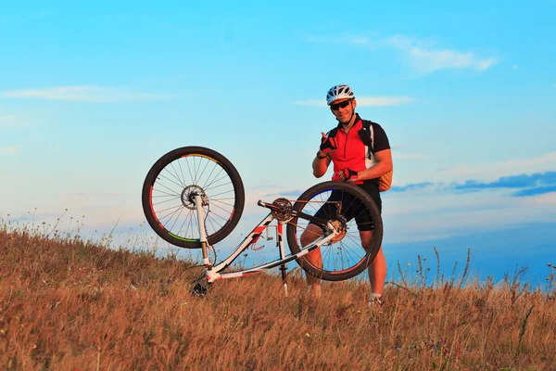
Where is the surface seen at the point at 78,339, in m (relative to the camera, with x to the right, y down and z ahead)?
(-1.88, 1.44, 5.85)

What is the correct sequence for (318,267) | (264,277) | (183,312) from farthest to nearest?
(264,277)
(318,267)
(183,312)

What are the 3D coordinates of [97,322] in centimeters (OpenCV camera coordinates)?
(-184, 140, 636)

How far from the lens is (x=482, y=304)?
9.92 meters

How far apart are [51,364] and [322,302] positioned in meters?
4.29

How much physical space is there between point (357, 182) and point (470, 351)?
263 cm

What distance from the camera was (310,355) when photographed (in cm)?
608

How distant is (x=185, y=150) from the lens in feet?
28.0

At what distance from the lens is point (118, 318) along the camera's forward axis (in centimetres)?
636

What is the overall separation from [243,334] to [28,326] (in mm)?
2128

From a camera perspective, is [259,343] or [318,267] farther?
[318,267]

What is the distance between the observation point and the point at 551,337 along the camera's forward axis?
27.2 feet

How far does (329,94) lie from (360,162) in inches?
41.7

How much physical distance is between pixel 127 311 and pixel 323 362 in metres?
2.34

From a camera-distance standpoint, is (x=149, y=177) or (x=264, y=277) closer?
(x=149, y=177)

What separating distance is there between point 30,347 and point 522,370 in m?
5.19

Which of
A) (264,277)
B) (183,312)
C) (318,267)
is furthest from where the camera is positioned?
(264,277)

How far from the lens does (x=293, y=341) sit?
6.30 m

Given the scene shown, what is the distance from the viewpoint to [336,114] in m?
8.76

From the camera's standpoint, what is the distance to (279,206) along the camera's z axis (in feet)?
27.5

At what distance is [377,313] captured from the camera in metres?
8.39

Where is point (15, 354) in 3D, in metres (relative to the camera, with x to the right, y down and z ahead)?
(-2.23, 1.44, 5.27)

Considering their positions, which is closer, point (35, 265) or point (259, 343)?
point (259, 343)
